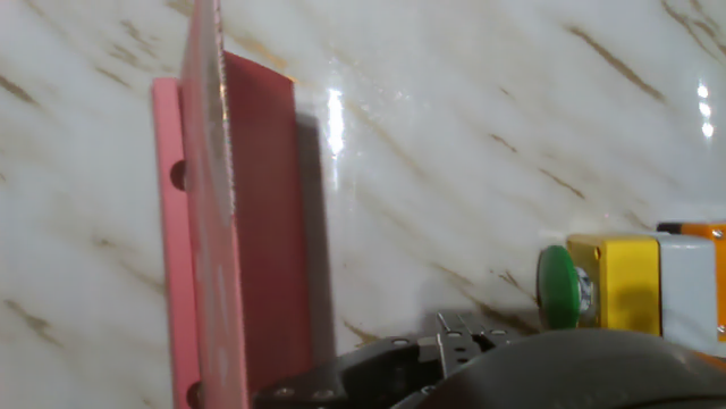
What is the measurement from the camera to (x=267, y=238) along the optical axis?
34.1 centimetres

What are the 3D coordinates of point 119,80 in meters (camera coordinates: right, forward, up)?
(-0.187, 0.386, 0.095)

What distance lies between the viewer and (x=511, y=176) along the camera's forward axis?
38.3cm

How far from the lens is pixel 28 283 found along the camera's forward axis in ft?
1.274

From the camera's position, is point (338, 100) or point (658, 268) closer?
point (658, 268)

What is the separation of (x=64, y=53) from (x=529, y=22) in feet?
1.143

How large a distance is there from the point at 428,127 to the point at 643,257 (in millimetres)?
168

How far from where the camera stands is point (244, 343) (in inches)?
7.15

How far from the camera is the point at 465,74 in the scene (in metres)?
0.383

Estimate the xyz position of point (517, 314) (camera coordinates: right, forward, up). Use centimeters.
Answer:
(11.0, 38.3, -8.0)

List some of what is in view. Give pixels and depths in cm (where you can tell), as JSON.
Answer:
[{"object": "box", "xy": [618, 283], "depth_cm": 31.2}, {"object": "upright pink board", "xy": [210, 216]}, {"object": "round cap", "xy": [558, 288], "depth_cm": 34.3}]

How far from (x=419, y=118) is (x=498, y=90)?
63mm

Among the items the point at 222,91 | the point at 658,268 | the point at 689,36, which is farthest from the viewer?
the point at 689,36

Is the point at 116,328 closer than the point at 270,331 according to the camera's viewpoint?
No

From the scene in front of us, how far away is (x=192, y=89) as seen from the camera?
28.0 centimetres

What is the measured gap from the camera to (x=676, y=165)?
381mm

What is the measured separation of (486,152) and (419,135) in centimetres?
5.2

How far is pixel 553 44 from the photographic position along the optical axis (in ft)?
1.256
